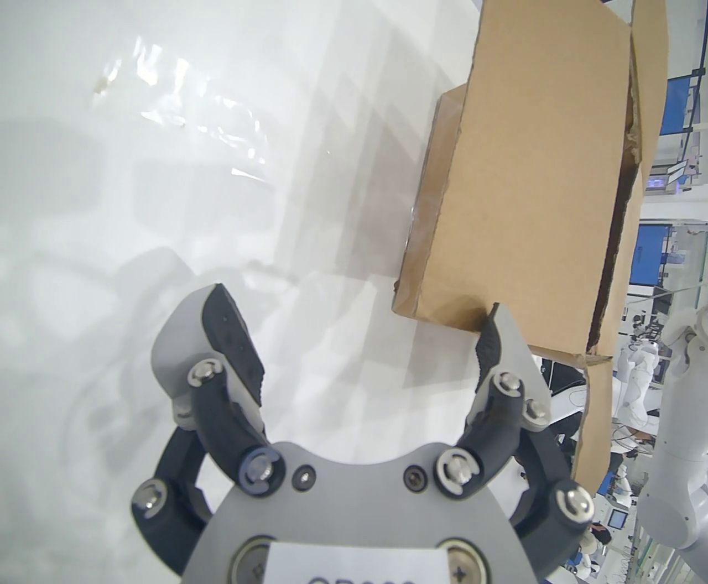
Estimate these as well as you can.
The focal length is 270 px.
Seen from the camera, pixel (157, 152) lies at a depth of 0.135m.
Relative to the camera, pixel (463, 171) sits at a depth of 0.130m.
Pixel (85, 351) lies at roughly 0.125m from the camera.
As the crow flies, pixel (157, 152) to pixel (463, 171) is 0.161m.
